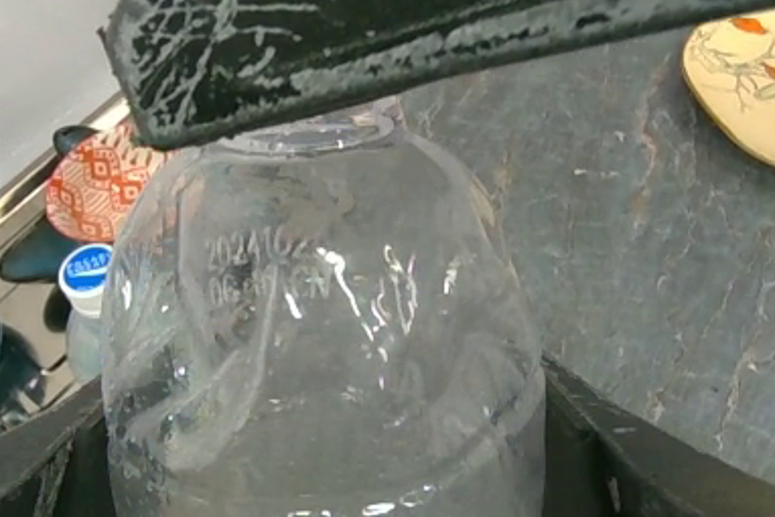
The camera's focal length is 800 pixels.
How far away from the fingertips is the cap near (84, 272)? Round it. 0.24 m.
